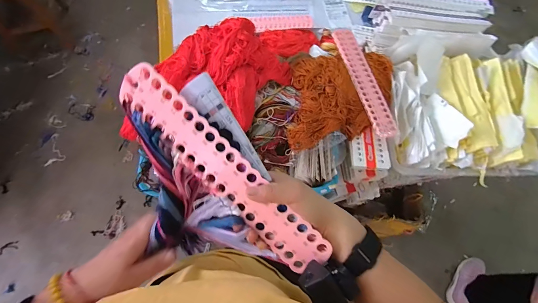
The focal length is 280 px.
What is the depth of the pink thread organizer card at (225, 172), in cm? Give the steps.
Edge pixels: (128, 71), (320, 263)
Actual span ≈ 30.1 cm
Apparent span = sqrt((320 - 128)^2 + (263 - 71)^2) = 272 px
Depth = focal length * actual span / apparent span = 280 * 30.1 / 272 = 31.0 cm
